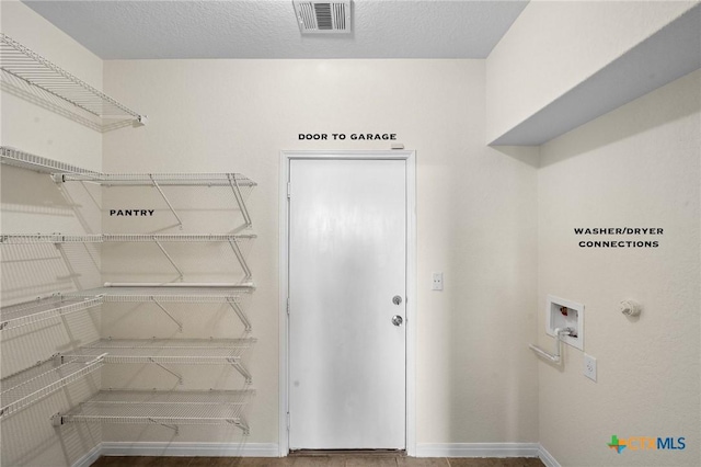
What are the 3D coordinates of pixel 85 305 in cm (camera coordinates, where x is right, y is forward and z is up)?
(-151, 186, -41)

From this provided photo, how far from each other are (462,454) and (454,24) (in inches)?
102

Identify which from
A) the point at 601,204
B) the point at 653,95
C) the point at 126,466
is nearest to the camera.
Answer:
the point at 653,95

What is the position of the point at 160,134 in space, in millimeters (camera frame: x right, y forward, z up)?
(-1246, 2141, 650)

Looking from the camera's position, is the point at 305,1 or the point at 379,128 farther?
the point at 379,128

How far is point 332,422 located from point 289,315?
0.75m

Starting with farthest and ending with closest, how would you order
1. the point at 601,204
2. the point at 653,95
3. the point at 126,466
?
the point at 126,466
the point at 601,204
the point at 653,95

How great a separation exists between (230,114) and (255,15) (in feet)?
2.03

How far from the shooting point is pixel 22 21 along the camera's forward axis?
1.65m

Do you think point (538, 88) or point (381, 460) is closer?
point (538, 88)

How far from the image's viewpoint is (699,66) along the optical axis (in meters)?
1.15

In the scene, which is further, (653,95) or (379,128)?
(379,128)

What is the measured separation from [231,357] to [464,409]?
1511 millimetres

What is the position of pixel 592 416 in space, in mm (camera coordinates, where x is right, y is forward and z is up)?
(1231, 1664, -930)

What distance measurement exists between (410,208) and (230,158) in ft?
4.01

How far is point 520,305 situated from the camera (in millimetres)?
2127

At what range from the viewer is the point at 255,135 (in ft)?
7.03

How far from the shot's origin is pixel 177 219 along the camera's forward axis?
81.7 inches

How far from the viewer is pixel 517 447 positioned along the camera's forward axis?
82.7 inches

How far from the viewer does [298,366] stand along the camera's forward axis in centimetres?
213

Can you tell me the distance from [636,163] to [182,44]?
2.48 meters

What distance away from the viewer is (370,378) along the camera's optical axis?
2.13 meters

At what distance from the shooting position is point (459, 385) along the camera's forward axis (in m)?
2.11
